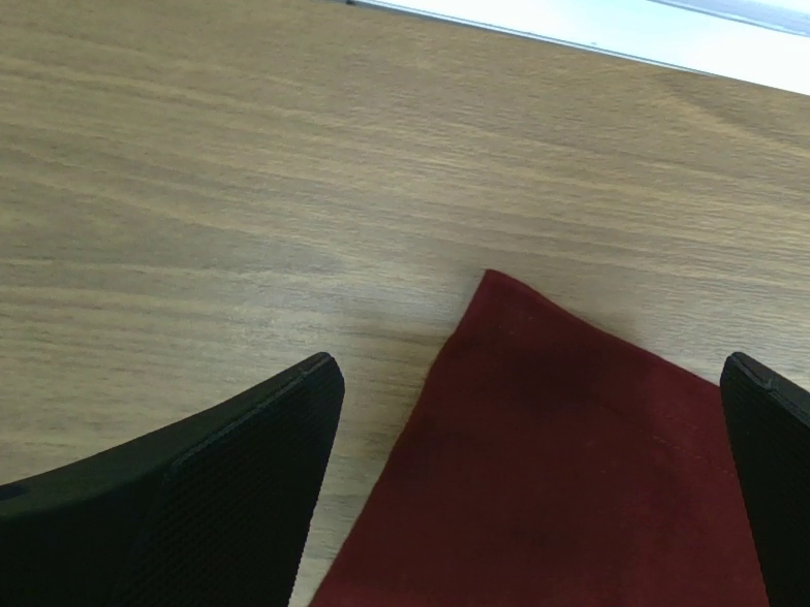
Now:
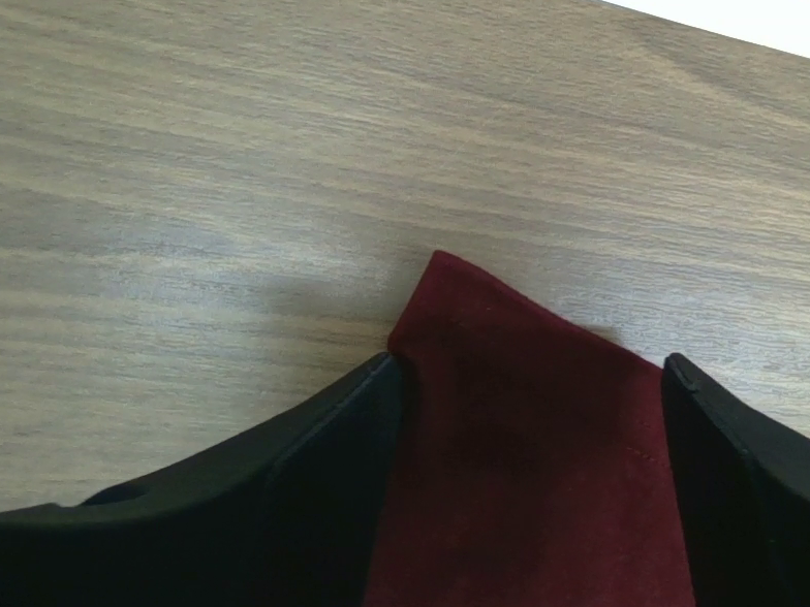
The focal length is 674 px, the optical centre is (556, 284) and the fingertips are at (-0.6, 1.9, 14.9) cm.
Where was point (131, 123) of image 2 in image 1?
[269, 171]
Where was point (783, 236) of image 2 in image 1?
[804, 254]
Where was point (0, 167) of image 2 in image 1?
[177, 207]
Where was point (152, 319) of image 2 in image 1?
[281, 323]
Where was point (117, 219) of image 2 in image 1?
[257, 245]
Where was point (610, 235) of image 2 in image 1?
[647, 254]
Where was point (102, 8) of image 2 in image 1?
[251, 86]
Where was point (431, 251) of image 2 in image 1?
[485, 269]
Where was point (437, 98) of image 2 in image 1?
[502, 144]
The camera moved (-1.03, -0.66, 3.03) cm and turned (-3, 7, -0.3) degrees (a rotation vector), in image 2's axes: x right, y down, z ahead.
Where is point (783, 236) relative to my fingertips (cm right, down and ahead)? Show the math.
Same point in image 1: (804, 254)
Lens distortion: small
Without the rotation = (804, 254) rotated by (3, -7, 0.3) degrees = (715, 221)
Disparity in x = 715 - 783 = -68 px
Pixels from centre = 715 - 556 = 159 px
Depth = (focal length · move right - pixels from centre · move ahead) / disparity = (674 · (-1.03) - 159 · 3.03) / (-68) = (-694.22 - 481.77) / (-68) = -1175.99 / (-68) = 17.3 cm
Right of the camera = (x - centre x) · depth / focal length = (783 - 556) · 17.3 / 674 = 5.8 cm
Down from the camera = (y - centre y) · depth / focal length = (236 - 284) · 17.3 / 674 = -1.2 cm
Offset = (right, down, depth) - fingertips = (5.8, -1.2, 17.3) - (-0.6, 1.9, 14.9) = (6.4, -3.1, 2.4) cm
Between the fingers? no
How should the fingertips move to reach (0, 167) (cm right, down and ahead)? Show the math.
Same point in image 1: (177, 207)
Lens distortion: small
Without the rotation = (177, 207) rotated by (3, -7, 0.3) degrees = (57, 161)
Disparity in x = 57 - 0 = 57 px
Pixels from centre = 57 - 556 = -499 px
Depth = (focal length · move right - pixels from centre · move ahead) / disparity = (674 · (-1.03) - (-499) · 3.03) / 57 = (-694.22 - (-1511.97)) / 57 = 817.75 / 57 = 14.3 cm
Right of the camera ≈ -12.0 cm
Down from the camera ≈ -2.5 cm
Offset = (right, down, depth) - fingertips = (-12.0, -2.5, 14.3) - (-0.6, 1.9, 14.9) = (-11.4, -4.4, -0.6) cm
Between the fingers? no
